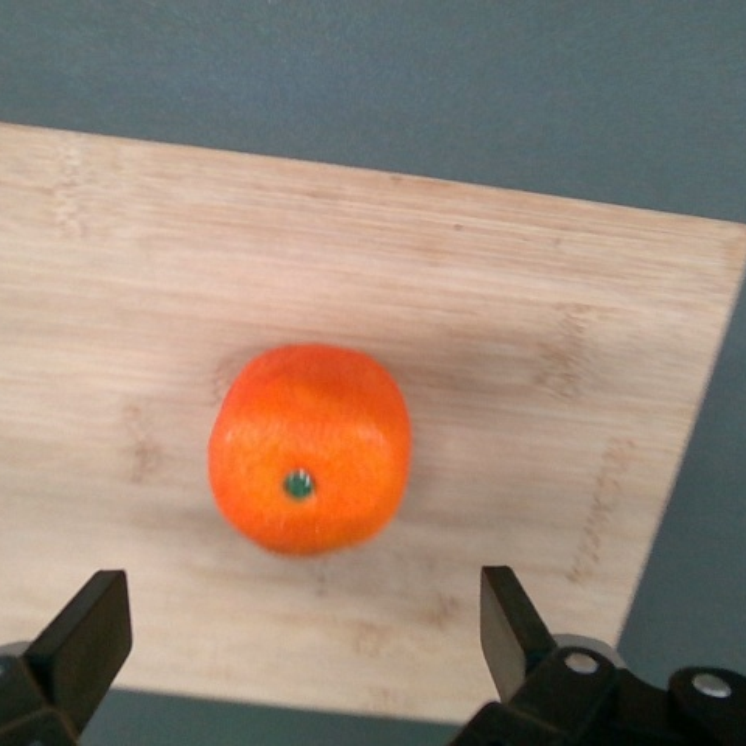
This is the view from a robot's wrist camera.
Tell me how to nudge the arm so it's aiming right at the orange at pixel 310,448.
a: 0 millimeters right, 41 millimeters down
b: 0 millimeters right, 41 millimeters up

b

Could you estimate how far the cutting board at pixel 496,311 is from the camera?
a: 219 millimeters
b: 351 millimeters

a

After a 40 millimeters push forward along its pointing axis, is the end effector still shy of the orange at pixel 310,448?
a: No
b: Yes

a

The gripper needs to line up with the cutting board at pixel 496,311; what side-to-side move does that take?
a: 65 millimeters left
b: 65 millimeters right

b

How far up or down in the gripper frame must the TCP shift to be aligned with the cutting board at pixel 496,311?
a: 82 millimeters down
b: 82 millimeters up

b

